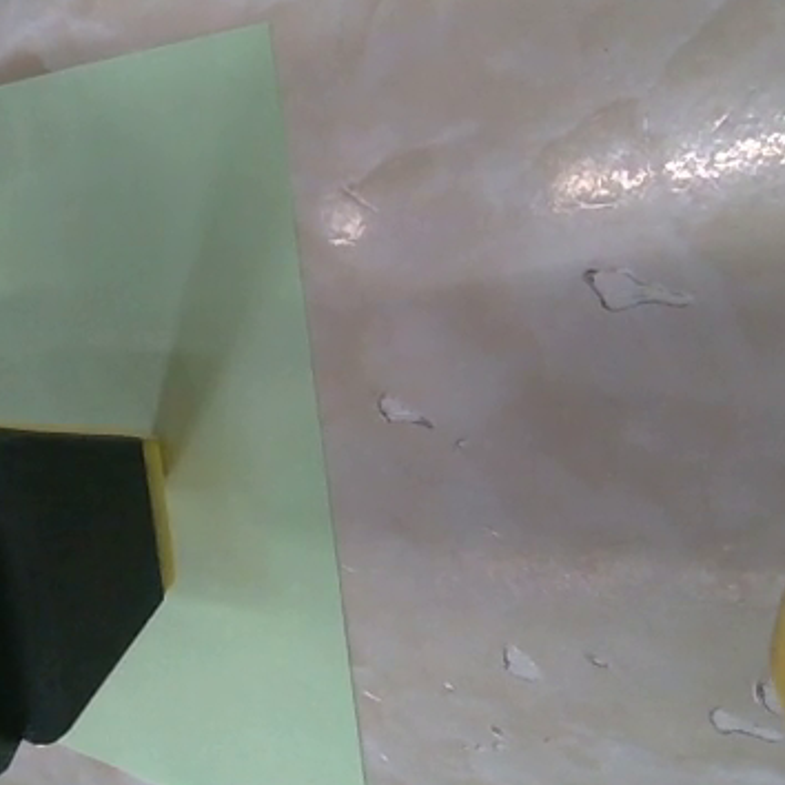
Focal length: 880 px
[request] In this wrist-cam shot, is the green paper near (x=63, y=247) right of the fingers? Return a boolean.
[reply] False
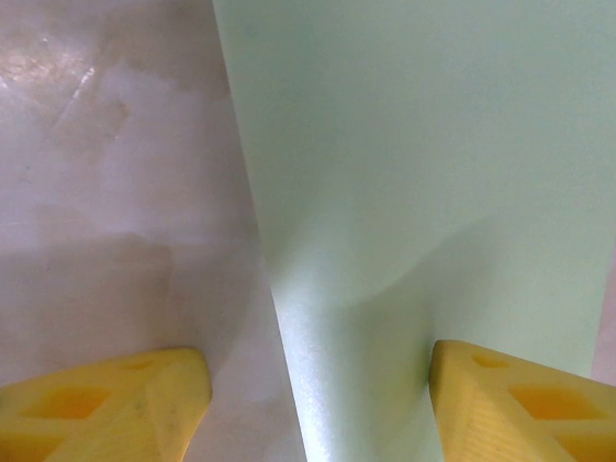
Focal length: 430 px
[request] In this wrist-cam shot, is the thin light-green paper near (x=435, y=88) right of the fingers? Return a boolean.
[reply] True
